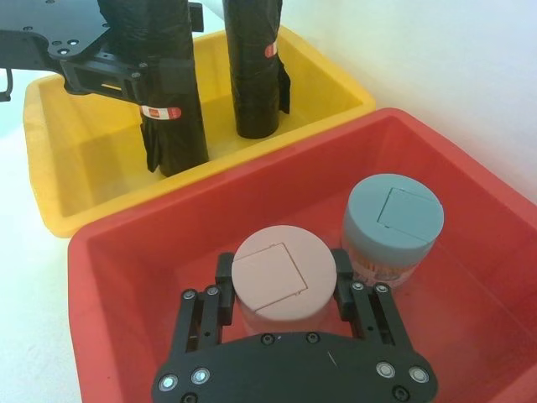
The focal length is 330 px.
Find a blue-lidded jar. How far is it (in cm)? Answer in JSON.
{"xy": [393, 214], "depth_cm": 16.6}
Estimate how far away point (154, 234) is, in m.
0.203
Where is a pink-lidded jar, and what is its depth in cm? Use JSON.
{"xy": [279, 276], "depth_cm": 15.4}
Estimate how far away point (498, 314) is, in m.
0.208
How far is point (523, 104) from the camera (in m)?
0.201
